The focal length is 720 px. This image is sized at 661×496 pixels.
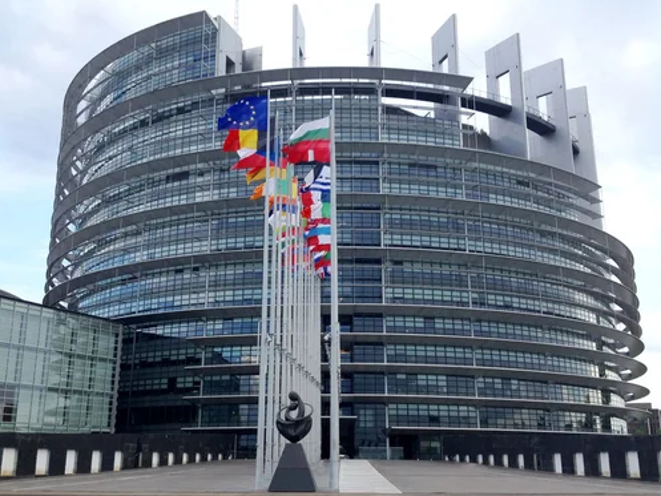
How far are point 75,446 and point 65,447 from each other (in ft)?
3.39

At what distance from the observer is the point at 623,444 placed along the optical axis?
34080 millimetres

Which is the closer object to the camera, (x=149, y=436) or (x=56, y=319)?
(x=149, y=436)

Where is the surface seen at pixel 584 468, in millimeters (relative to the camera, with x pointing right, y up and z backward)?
(13629, -11837, -39137)

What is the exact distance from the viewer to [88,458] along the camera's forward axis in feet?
127

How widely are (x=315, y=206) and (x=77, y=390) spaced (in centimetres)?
4279

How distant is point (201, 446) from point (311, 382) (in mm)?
24505

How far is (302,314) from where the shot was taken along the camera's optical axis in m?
41.7

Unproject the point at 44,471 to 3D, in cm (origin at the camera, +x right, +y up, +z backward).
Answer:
(-1350, -1054, -3433)

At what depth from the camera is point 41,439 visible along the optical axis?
34482 millimetres

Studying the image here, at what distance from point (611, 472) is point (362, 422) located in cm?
4637

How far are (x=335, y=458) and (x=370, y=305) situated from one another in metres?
52.9

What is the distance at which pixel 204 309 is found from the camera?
7997cm

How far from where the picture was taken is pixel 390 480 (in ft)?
111

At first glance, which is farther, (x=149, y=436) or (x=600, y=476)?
(x=149, y=436)

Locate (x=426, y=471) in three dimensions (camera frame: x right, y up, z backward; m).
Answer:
(5.92, -13.80, -45.05)

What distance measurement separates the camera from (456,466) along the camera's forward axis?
55600mm

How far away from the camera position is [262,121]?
3147 centimetres

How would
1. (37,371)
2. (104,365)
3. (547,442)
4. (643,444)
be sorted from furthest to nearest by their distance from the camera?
(104,365), (37,371), (547,442), (643,444)

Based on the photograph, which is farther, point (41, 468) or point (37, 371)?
point (37, 371)

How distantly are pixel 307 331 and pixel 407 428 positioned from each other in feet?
128

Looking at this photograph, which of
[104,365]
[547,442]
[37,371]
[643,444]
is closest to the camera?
[643,444]

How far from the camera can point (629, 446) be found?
110 ft
